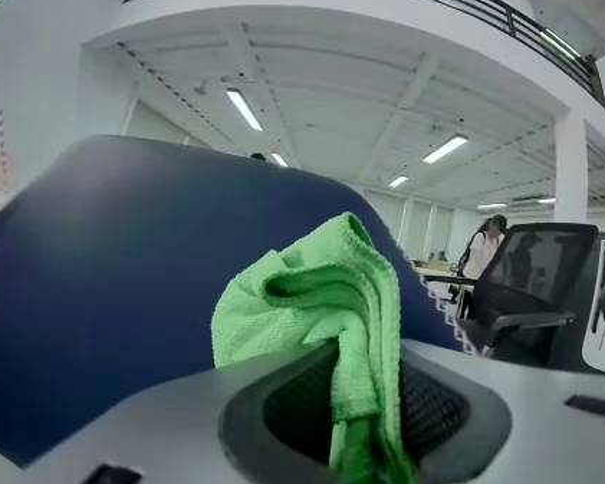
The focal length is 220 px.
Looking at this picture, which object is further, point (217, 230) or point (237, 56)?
point (237, 56)

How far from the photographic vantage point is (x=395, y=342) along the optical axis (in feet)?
0.287

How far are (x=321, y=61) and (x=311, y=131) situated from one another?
192.8cm

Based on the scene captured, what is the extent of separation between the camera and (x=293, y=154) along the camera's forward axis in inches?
203.33

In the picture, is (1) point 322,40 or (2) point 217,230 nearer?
(2) point 217,230

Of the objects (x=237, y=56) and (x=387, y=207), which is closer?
(x=237, y=56)

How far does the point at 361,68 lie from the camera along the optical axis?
1.930m

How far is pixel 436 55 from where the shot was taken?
1.200 metres

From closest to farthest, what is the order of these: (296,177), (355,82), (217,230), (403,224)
(217,230), (296,177), (355,82), (403,224)

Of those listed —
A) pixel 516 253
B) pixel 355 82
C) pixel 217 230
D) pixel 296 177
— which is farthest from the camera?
pixel 355 82

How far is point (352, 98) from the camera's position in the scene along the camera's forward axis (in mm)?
2556

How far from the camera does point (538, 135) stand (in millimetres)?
1651

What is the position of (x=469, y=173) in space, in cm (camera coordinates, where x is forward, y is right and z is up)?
(372.3, 359.5, 155.0)

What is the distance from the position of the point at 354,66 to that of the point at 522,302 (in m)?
2.620

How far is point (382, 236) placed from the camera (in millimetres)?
154

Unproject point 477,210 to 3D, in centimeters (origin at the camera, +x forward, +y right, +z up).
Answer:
(423.3, 430.5, 79.2)

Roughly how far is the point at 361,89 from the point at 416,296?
300.7 centimetres

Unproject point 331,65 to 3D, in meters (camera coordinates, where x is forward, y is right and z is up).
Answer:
(2.022, 0.230, 1.991)

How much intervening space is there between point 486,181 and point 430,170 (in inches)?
56.15

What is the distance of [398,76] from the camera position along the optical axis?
1871 millimetres

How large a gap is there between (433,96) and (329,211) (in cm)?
295.1

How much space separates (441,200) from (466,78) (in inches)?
138.59

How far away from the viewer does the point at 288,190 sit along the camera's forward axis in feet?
0.503
